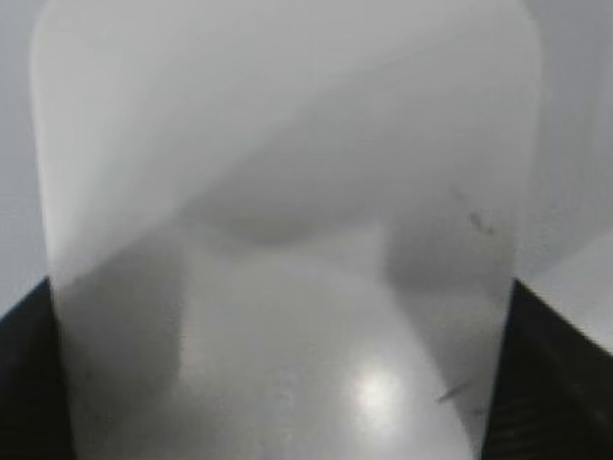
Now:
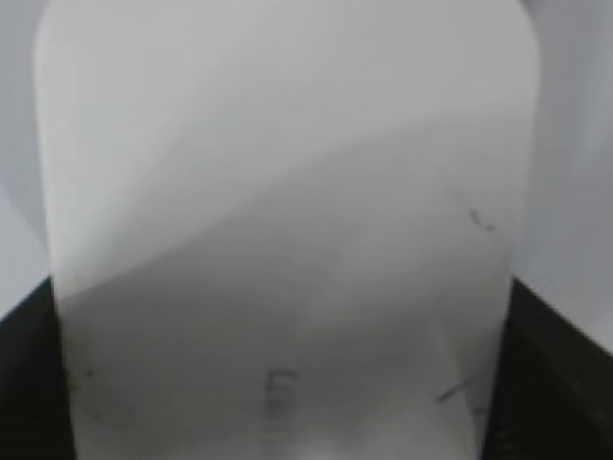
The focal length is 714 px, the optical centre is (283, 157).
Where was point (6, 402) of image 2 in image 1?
on the gripper
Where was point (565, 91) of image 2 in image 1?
out of view
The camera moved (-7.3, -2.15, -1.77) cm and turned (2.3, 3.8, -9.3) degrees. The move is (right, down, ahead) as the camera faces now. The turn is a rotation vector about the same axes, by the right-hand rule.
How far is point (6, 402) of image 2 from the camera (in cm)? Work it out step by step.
In image 1: it moves with the camera, so can't triangulate
Estimated depth ~ 8.1 cm
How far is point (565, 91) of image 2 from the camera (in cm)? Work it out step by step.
In image 1: out of view, so can't triangulate
Estimated depth ~ 11.6 cm
